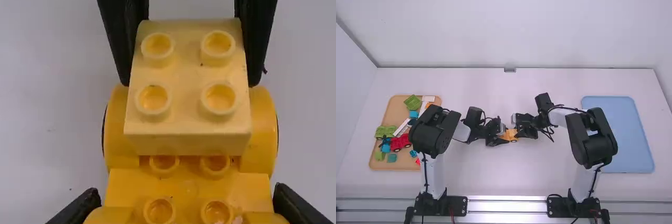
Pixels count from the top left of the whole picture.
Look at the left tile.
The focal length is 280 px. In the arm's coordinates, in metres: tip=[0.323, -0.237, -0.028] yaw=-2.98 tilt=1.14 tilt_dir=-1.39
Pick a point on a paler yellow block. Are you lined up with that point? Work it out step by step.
Paler yellow block: at (187, 99)
Spot straight below the gripper: (186, 201)
Gap right in the image ≈ 0.003 m
Gap up in the image ≈ 0.015 m
Image right, in the arm's axes = (cos(yaw), sin(yaw)) = (cos(-2.98), sin(-2.98)) = (-0.987, -0.161)
Image up, in the arm's axes = (-sin(yaw), cos(yaw)) = (0.161, -0.987)
Move = gap right × image right + gap up × image up = 0.003 × (-0.987, -0.161) + 0.015 × (0.161, -0.987) = (-0.001, -0.015) m
Goal = tip + move = (0.323, -0.237) + (-0.001, -0.015) = (0.322, -0.252) m
Length of the move = √((-0.001)² + (-0.015)²) = 0.015 m
Lined up (within 0.02 m)? 0.015 < 0.02, so yes
